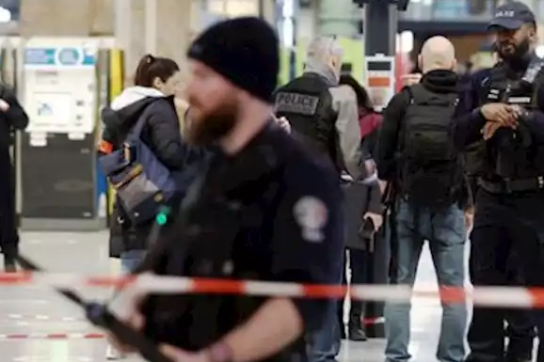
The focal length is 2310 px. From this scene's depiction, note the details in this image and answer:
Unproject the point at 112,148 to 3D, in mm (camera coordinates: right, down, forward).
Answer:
(-812, -168, 11812)

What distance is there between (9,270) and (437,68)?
7.26 m

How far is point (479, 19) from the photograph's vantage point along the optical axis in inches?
2281

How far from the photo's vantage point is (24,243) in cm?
2072

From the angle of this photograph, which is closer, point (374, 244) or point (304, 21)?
point (374, 244)

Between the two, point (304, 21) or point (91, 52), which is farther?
point (304, 21)

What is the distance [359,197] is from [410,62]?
14.2 meters

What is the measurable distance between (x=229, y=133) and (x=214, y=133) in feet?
0.11

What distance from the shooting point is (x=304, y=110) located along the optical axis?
1118 cm

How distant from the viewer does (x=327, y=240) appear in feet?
16.0

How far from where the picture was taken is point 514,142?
979 centimetres

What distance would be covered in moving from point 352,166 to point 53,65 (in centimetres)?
1106

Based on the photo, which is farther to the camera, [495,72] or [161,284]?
[495,72]

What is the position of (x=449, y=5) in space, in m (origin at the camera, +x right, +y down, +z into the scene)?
(4.43, -4.40, 57.69)

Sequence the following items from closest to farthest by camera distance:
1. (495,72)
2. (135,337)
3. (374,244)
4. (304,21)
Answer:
(135,337) → (495,72) → (374,244) → (304,21)

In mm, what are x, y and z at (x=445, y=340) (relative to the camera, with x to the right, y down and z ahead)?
(839, 773, 11184)

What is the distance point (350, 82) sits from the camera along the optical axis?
11829 millimetres

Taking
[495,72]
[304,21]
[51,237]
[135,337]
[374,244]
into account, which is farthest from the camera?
[304,21]

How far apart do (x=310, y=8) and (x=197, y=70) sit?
191 ft

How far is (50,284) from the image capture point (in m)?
5.73

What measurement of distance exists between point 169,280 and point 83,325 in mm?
9056

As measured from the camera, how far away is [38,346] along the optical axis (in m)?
12.9

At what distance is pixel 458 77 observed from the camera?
441 inches
